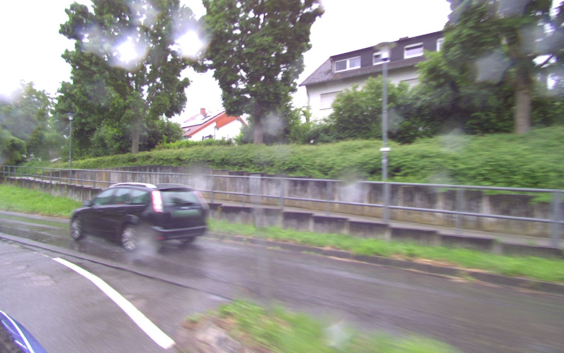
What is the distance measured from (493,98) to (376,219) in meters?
8.42

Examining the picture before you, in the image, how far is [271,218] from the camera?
29.9 ft

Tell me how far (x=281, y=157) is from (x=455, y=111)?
8.02 metres

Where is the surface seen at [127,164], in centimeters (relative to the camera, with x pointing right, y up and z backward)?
(-918, 70, -1891)

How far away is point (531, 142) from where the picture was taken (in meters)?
9.12

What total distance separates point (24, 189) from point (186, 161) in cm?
1428

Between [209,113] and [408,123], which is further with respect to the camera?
[209,113]

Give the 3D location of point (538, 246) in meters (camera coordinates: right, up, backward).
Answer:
(4.42, -1.17, -5.62)

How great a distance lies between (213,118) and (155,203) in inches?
1618

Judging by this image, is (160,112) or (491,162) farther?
(160,112)

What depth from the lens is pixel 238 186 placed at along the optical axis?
1282 centimetres

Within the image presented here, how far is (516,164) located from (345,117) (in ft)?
32.6

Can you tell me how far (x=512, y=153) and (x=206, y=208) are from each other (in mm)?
7623

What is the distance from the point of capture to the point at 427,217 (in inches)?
340

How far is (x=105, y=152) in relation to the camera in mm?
28152

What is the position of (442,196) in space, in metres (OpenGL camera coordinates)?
(4.21, -0.51, -8.48)

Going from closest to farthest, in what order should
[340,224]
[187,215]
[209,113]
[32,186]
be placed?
[187,215], [340,224], [32,186], [209,113]

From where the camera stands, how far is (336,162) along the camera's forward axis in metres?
10.8

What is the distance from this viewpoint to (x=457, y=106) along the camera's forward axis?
1402 cm

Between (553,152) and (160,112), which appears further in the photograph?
(160,112)

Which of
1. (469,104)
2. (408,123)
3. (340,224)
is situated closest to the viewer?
(340,224)

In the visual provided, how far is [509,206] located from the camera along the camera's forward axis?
7.60 m

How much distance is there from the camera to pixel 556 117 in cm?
1329
